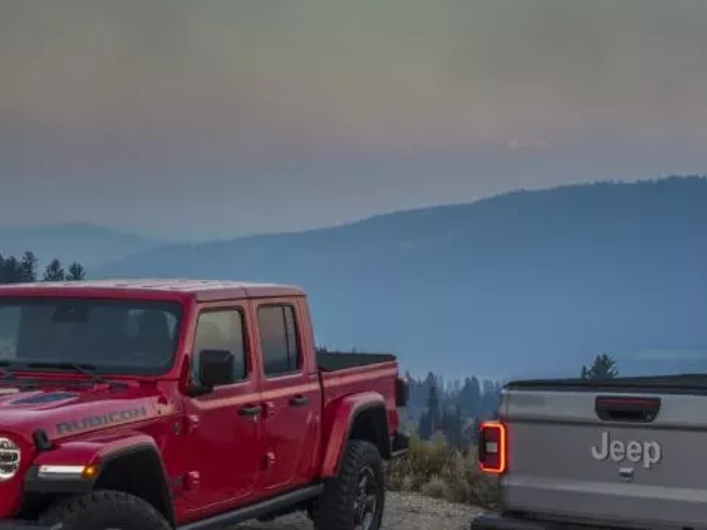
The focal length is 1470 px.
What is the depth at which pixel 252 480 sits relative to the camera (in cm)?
990

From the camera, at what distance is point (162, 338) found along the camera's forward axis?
30.9 feet

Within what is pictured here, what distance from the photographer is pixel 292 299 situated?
35.6 feet

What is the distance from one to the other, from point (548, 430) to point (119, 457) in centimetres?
267

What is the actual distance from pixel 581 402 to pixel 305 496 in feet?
13.3

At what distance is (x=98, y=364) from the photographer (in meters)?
9.40

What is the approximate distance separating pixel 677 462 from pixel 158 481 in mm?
3478

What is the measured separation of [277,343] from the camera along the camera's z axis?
34.4 ft

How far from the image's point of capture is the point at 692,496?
6.51 m

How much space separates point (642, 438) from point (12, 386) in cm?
412

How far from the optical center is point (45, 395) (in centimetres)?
877

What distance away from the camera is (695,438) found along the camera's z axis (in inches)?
256

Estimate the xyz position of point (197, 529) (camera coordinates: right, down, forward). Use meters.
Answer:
(-0.96, 1.65, 9.24)

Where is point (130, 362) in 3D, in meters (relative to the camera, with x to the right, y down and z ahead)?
(-1.38, 0.61, 9.35)

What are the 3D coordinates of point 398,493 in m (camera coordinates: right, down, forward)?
(0.47, 2.40, 15.31)

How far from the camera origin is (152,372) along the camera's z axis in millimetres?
9195
